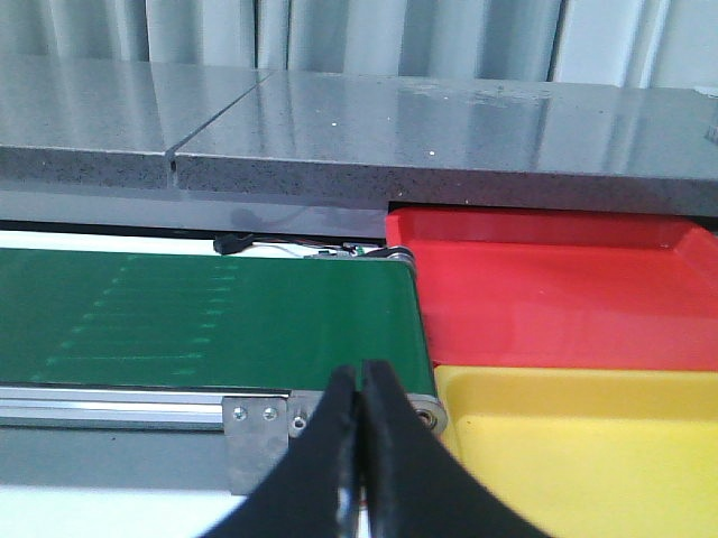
> How much farther from the camera is the surface at (21, 144) than the surface at (399, 270)? Give it in centimetres.
15.7 centimetres
> closest to cam between the surface at (699, 46) and the red tray at (561, 291)?
the red tray at (561, 291)
> Need depth of the surface at (186, 370) from the camera. Give it in centimetres.
29.6 centimetres
> How far off is the surface at (357, 46) from whoever took this picture? Give it in centimetres.
113.7 centimetres
> Need depth of the surface at (233, 332) from the camera. Give it in centimetres.
32.7 centimetres
> Distance of the surface at (458, 202) from the lens? Give it in centimetres.
56.4 centimetres
> Measure the straight-line distance from the red tray at (561, 291) to the surface at (21, 144). Give it in centimetres.
54.5 centimetres
> I want to know how far the surface at (357, 46) is from the surface at (233, 332). Give it in centimetres.
94.2 centimetres
